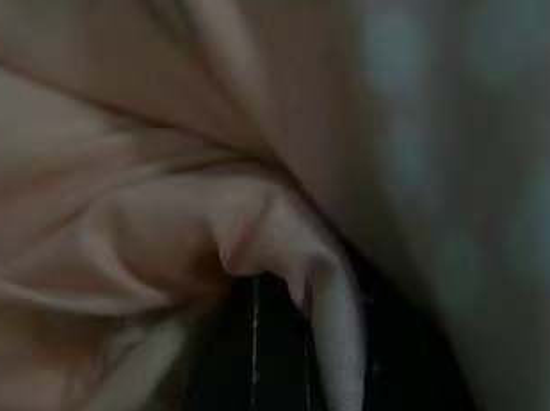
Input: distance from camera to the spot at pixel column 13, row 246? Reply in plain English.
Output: It's 4.1 in away.
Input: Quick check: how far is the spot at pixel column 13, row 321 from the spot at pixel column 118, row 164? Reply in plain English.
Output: Roughly 1.0 in.
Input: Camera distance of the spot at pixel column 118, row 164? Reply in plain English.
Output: It's roughly 4.1 in from the lens.
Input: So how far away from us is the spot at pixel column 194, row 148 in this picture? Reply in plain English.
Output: Estimated at 4.0 in.
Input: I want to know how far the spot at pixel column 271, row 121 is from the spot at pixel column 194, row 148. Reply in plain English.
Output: It's about 0.6 in.
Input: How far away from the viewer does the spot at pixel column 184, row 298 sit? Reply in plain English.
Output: That's 3.8 in.
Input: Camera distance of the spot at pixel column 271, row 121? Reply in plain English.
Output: Maybe 3.5 in.
